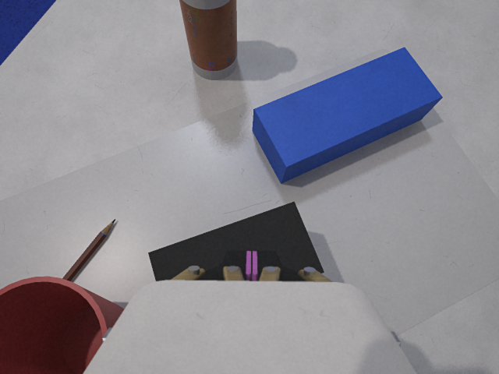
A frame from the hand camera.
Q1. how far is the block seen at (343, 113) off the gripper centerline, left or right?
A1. To be in line with the block seen at (343, 113), the fingertips should slide 8 cm to the right.

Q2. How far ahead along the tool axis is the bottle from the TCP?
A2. The approach depth from the fingertips to the bottle is about 17 cm.

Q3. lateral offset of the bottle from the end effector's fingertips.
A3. The TCP must translate sideways to align with the bottle, by 4 cm to the left.

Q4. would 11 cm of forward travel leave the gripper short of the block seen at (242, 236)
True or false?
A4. false

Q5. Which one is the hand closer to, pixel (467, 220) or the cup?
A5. The jaws are nearer to one of pixel (467, 220) and the cup, namely the cup.

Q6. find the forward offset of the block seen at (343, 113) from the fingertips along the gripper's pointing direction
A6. The fingertips would draw even with the block seen at (343, 113) after a forward move of 16 cm.

